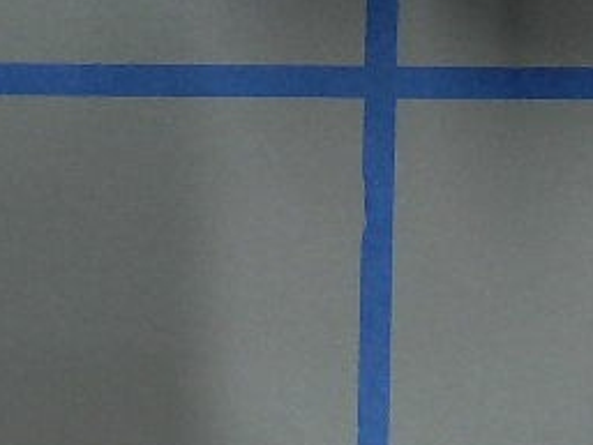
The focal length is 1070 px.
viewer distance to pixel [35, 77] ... 33.9 cm
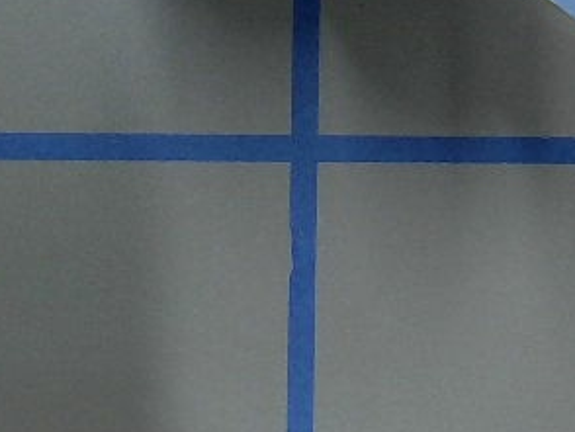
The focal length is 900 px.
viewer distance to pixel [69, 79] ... 34.0 cm
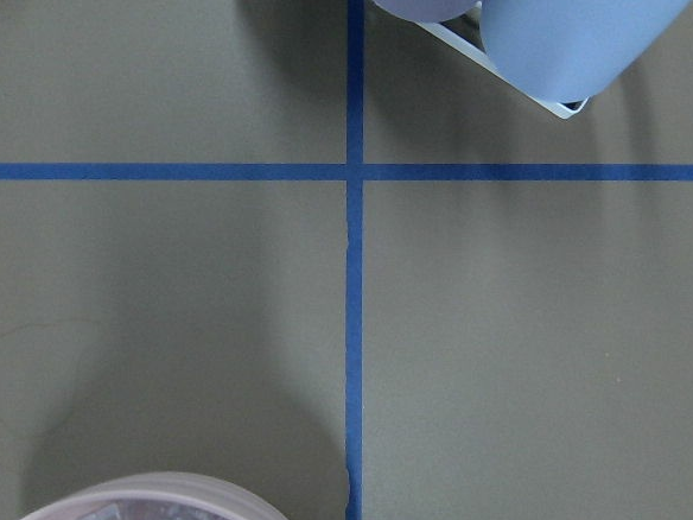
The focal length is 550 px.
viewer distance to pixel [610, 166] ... 33.5 cm
